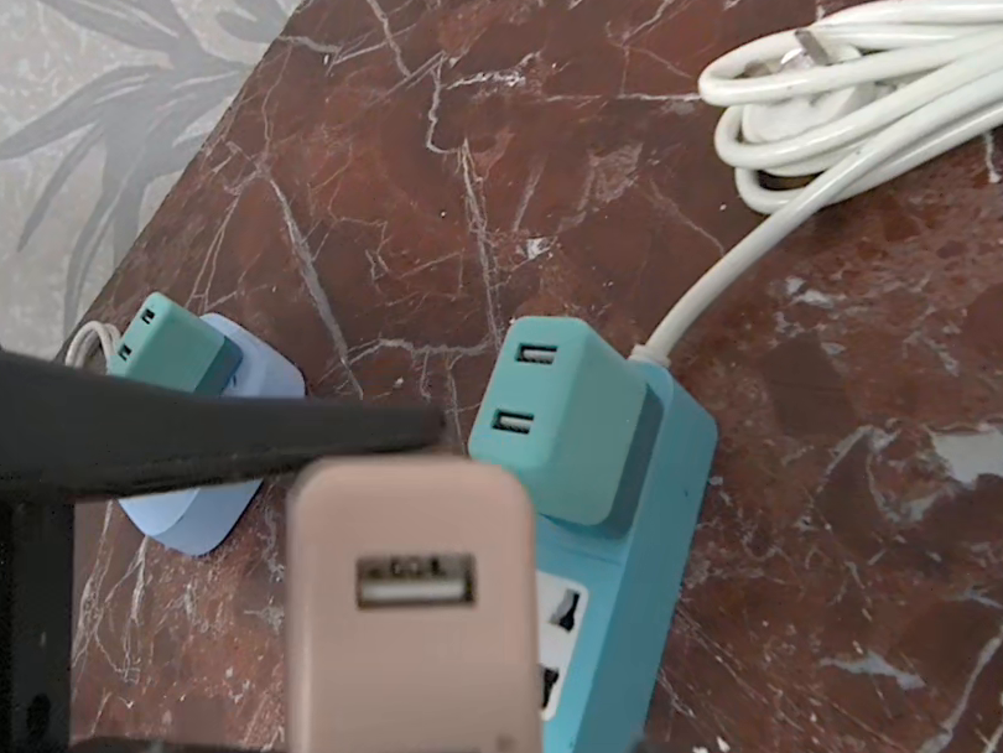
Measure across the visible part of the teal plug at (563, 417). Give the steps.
Physical size ≈ 3.9 cm
Edges: (488, 391), (630, 442)
Apparent size = √((630 − 488)² + (442 − 391)²) = 151 px
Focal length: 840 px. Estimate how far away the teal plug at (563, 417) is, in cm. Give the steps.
Distance from the camera = focal length × physical size ÷ apparent size = 840 × 3.9 ÷ 151 = 21.7 cm
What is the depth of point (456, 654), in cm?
8.4
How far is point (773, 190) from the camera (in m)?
0.28
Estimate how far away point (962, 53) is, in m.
0.23
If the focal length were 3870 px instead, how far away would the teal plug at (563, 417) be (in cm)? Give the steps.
Distance from the camera = focal length × physical size ÷ apparent size = 3870 × 3.9 ÷ 151 = 100.0 cm
